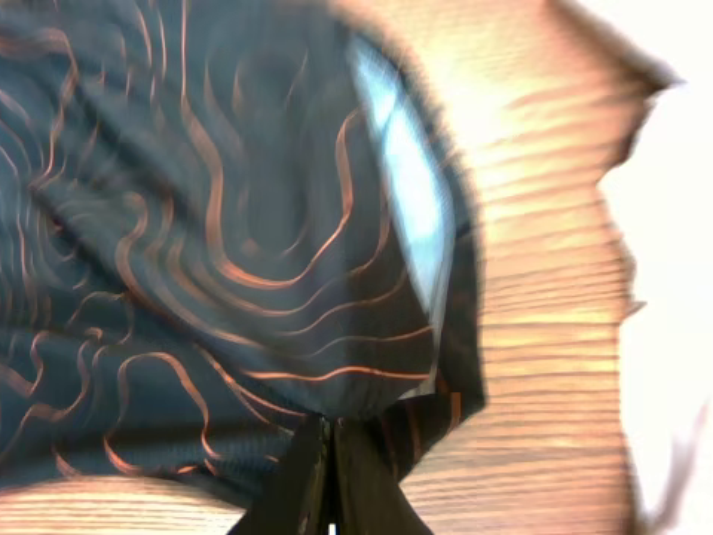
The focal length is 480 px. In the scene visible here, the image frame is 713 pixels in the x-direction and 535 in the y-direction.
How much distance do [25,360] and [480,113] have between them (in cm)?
30.6

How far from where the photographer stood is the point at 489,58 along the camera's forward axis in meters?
0.261

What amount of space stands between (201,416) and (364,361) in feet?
0.333

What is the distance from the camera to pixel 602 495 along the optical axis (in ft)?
0.855

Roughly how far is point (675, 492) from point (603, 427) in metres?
0.041

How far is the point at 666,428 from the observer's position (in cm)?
24.9

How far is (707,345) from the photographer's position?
0.807ft

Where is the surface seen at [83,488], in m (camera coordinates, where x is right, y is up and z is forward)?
(-0.167, -0.135, 0.285)

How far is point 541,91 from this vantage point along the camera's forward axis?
25.9 centimetres

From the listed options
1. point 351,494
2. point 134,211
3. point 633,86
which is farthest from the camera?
point 134,211

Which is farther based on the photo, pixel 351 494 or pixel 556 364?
pixel 556 364

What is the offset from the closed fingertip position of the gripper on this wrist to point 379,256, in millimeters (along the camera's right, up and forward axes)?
(18, 41, 170)

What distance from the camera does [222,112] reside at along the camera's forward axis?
270 millimetres

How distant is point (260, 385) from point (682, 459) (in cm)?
21.2

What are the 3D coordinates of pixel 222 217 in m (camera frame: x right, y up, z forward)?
(-0.078, 0.029, 0.273)

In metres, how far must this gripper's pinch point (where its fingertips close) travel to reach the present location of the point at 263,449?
0.194

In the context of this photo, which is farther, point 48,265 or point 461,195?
point 48,265

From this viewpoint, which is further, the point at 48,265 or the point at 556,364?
the point at 48,265

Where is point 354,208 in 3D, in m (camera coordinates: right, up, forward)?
(-0.002, 0.032, 0.267)

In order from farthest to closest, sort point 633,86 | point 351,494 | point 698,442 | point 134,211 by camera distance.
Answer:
point 134,211 → point 633,86 → point 698,442 → point 351,494

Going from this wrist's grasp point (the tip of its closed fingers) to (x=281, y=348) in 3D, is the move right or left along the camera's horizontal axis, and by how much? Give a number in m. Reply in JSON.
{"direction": "left", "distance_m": 0.037}

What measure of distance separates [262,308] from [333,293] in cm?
4.2

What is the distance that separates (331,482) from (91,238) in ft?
0.845

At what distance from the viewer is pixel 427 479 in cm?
26.8

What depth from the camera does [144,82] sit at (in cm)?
27.3

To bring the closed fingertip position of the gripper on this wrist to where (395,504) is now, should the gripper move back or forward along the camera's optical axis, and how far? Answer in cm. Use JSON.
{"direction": "back", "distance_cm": 3.5}

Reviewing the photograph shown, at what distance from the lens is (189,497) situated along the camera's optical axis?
279 mm
